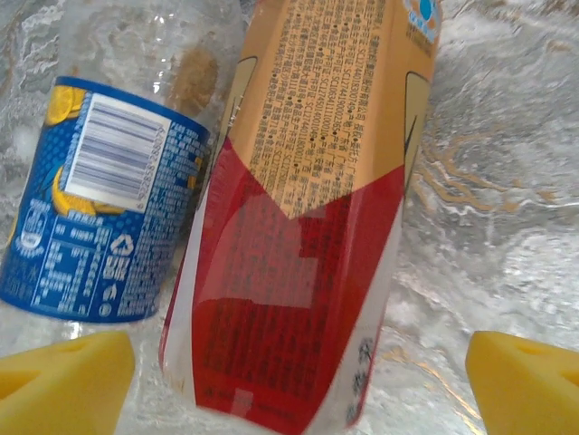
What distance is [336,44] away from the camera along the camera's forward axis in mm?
96

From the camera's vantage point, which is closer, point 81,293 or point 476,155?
point 81,293

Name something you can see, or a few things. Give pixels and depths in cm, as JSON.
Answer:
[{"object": "red bottle", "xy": [289, 272], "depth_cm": 9.4}]

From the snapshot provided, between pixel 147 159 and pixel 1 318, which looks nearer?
pixel 147 159

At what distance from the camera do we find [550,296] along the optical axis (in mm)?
144

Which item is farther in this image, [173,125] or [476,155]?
[476,155]

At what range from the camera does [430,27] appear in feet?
0.35

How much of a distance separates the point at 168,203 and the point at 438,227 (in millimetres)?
110

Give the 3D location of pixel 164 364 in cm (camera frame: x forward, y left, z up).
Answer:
(10.4, 3.8, -4.3)

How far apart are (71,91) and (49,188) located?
32 millimetres

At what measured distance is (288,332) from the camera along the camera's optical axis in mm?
93

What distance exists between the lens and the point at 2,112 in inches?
7.35

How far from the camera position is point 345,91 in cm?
9.5

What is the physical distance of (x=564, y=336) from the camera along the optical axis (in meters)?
0.14

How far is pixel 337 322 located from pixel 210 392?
1.58 inches

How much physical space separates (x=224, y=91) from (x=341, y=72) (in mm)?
88

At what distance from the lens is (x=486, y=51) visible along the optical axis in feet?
0.50

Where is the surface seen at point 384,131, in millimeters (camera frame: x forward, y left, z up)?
(96, -24, 23)
